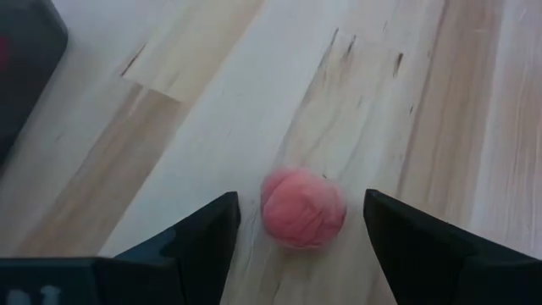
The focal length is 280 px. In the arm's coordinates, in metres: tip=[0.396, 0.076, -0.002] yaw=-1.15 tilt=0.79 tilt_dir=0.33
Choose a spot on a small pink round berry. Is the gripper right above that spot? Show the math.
Small pink round berry: pixel (301, 207)
Going straight down, the gripper lands at: (299, 203)
Gap right in the image ≈ -0.003 m
Gap up in the image ≈ -0.006 m
Image right, in the arm's axes = (cos(yaw), sin(yaw)) = (cos(-1.15), sin(-1.15)) = (0.408, -0.913)
Image up, in the arm's axes = (-sin(yaw), cos(yaw)) = (0.913, 0.408)
Move = gap right × image right + gap up × image up = -0.003 × (0.408, -0.913) + (-0.006) × (0.913, 0.408) = (-0.007, 0.000) m
New position = tip + move = (0.396, 0.076) + (-0.007, 0.000) = (0.389, 0.076) m
Length of the move = √((-0.007)² + 0.000²) = 0.007 m
Lined up (within 0.02 m)? 0.007 < 0.02, so yes
